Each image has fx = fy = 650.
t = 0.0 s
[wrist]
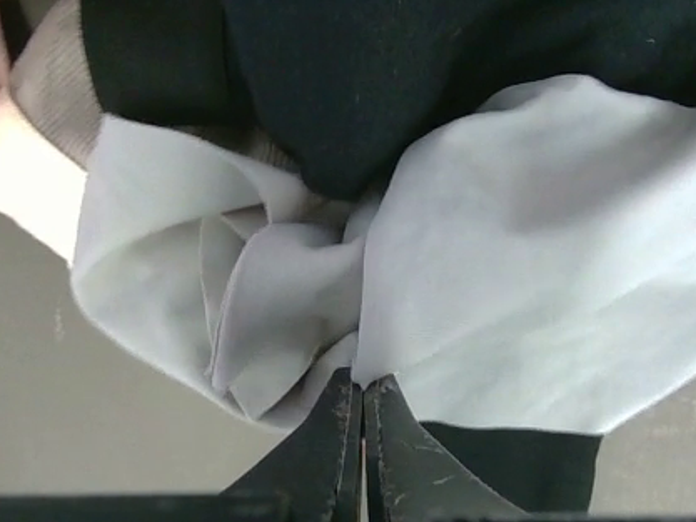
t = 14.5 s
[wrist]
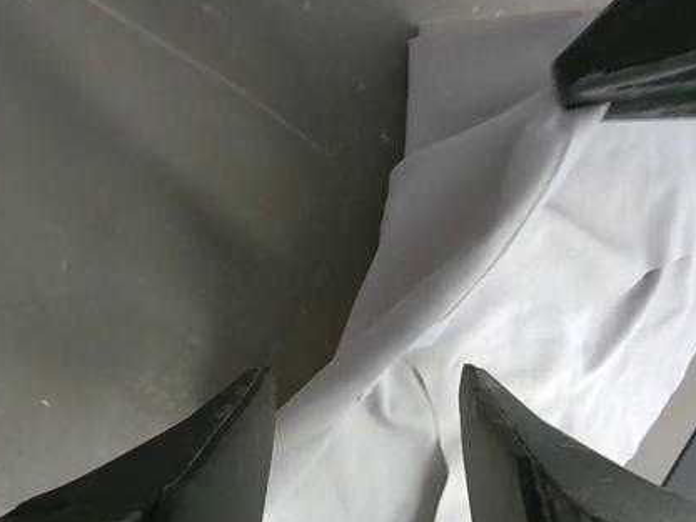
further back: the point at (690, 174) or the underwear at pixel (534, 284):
the point at (690, 174)
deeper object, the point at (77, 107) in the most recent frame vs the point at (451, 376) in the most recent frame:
the point at (451, 376) in the most recent frame
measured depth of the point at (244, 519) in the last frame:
112 mm
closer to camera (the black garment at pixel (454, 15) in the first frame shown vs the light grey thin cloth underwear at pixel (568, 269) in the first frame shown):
the black garment
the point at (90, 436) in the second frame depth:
186 mm
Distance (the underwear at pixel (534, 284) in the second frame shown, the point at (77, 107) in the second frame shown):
181 mm
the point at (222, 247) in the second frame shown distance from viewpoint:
199 mm
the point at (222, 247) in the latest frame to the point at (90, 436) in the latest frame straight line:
67 mm
